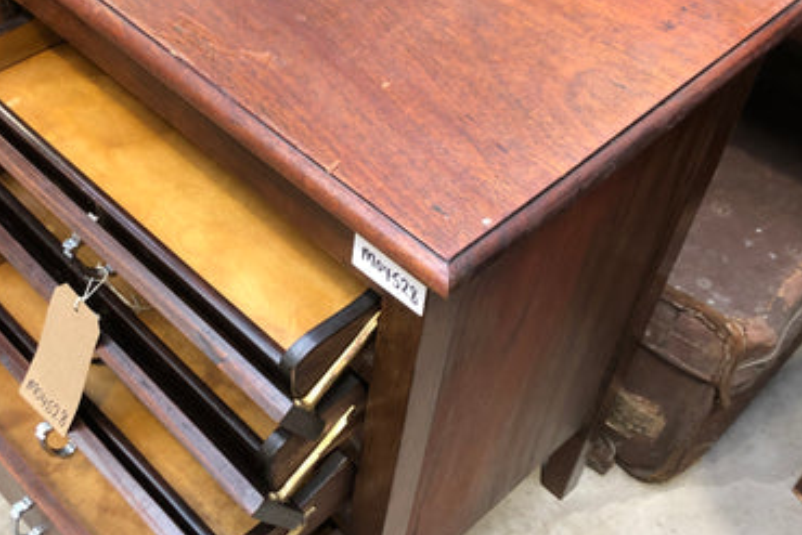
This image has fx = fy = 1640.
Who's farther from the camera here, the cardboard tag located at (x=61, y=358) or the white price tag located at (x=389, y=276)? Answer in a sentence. Looking at the cardboard tag located at (x=61, y=358) and the white price tag located at (x=389, y=276), the one further back is the cardboard tag.
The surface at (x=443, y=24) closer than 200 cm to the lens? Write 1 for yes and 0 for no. 1
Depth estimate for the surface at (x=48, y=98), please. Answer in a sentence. The surface at (x=48, y=98) has a depth from the camera of 120.8 cm.
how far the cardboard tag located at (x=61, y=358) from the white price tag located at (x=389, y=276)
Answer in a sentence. A string stretched from the cardboard tag located at (x=61, y=358) to the white price tag located at (x=389, y=276) would measure 28.7 cm.
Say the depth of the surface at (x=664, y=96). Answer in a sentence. From where the picture was taken, the surface at (x=664, y=96) is about 105.9 cm away.
